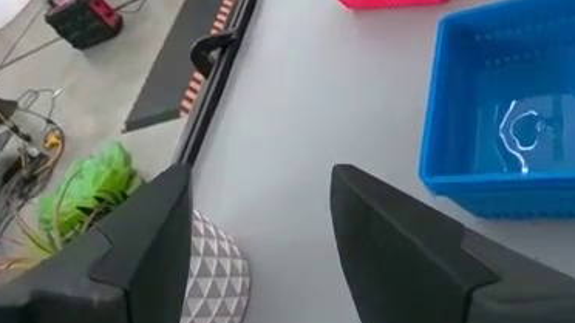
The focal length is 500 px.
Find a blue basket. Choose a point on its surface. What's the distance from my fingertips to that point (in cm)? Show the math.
Where the fingertips would meet: at (264, 185), depth ~ 11.0 cm
Blue basket: at (534, 133), depth ~ 36.4 cm
Forward = object depth - fingertip depth = 36.4 - 11.0 = 25.4 cm
Right of the fingertips ~ 22.2 cm
Down from the fingertips ~ 0.7 cm
Straight-line distance = sqrt(forward**2 + right**2 + down**2) = sqrt(25.4**2 + 22.2**2 + 0.7**2) = 33.7 cm
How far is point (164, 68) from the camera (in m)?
2.659
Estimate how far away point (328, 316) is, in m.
0.386
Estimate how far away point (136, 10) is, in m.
3.496
